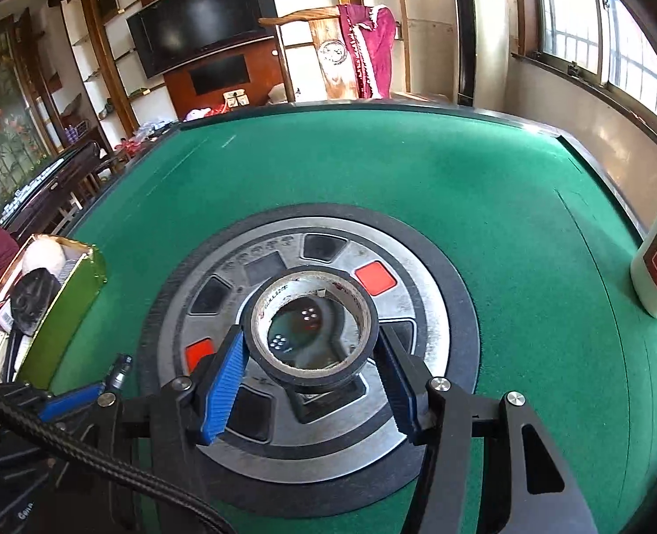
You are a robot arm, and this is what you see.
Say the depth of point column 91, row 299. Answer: ~18.7 centimetres
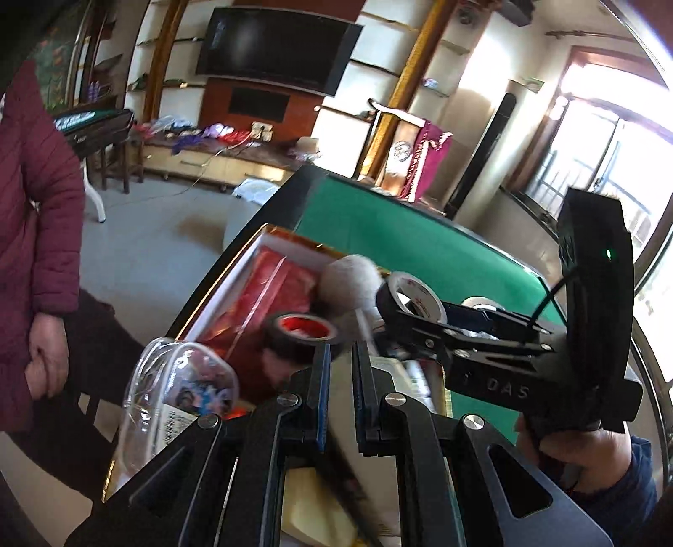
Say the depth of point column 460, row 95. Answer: ~140.1 centimetres
